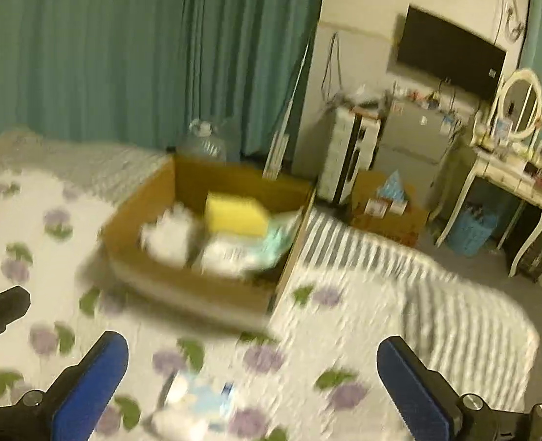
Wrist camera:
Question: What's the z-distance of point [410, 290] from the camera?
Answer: 40 centimetres

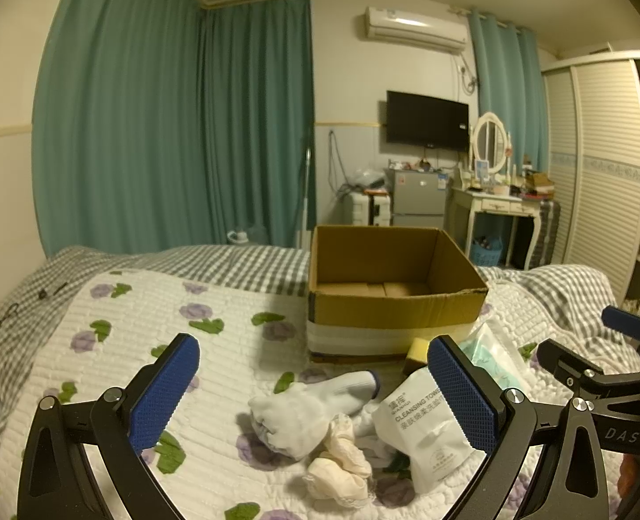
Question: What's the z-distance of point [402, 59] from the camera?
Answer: 171 centimetres

